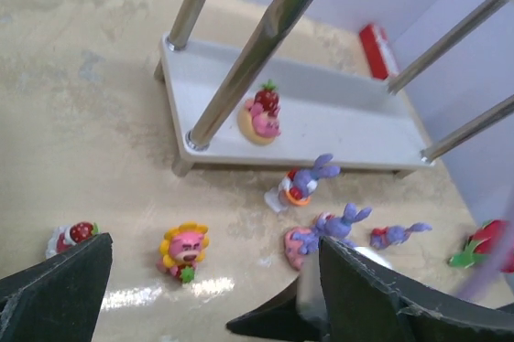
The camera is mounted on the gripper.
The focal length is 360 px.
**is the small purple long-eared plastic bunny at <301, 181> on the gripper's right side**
yes

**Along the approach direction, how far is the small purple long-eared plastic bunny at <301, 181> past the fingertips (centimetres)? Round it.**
23 cm

